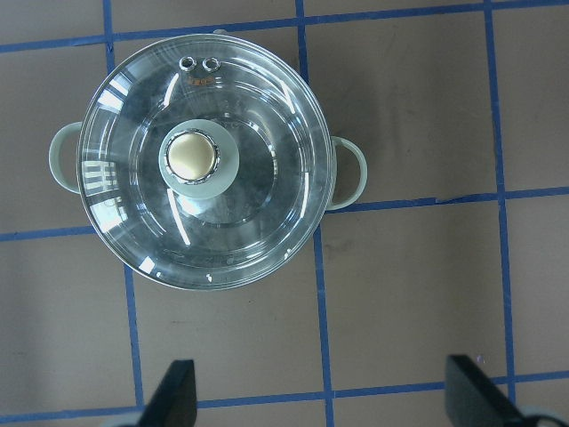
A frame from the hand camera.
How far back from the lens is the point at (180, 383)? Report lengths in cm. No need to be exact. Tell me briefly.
Maybe 13 cm.
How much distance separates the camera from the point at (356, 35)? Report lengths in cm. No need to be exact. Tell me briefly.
Its depth is about 51 cm.
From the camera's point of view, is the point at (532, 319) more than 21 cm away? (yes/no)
yes
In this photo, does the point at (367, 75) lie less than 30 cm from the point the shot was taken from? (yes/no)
no
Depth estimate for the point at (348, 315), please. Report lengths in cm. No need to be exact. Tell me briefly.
It's 53 cm away.
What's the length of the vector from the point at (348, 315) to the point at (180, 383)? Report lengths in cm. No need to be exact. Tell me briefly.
About 42 cm apart.
